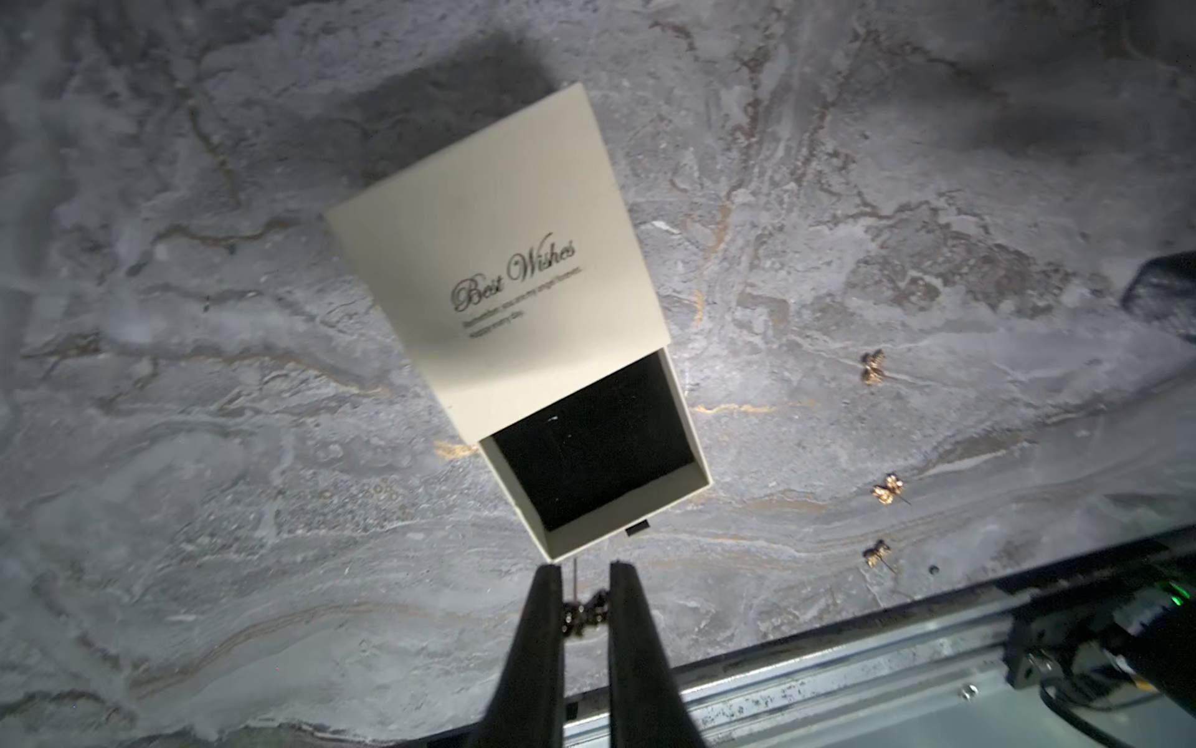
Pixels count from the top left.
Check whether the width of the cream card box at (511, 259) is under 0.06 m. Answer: no
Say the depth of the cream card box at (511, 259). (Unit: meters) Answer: 0.13 m
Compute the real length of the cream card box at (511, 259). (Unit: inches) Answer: 6 in
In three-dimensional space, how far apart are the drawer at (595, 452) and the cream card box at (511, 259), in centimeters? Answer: 8 cm
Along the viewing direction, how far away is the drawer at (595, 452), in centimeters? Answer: 17 cm
